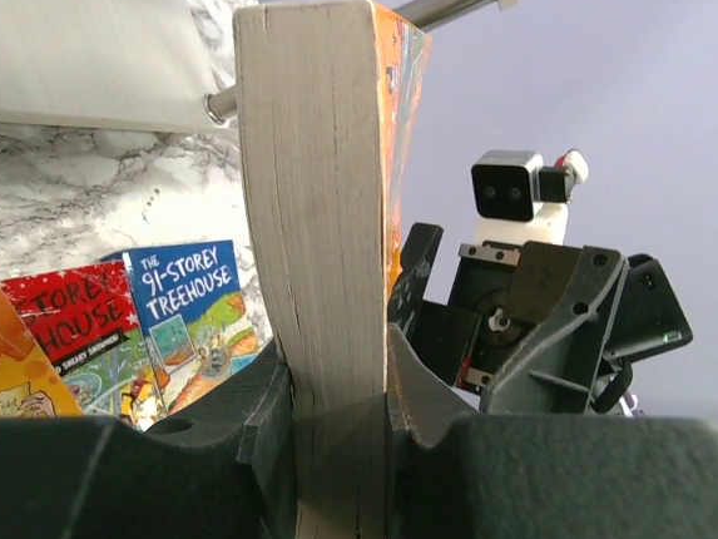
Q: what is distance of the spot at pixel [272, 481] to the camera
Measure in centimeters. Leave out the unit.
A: 8.9
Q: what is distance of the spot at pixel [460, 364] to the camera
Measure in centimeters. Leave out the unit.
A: 30.6
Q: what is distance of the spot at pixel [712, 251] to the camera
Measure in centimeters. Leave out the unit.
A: 66.9
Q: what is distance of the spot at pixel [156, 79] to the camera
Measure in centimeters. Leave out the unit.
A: 40.2
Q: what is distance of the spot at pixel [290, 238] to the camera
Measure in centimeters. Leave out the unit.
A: 9.2
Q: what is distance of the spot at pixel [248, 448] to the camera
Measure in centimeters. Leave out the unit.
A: 7.2
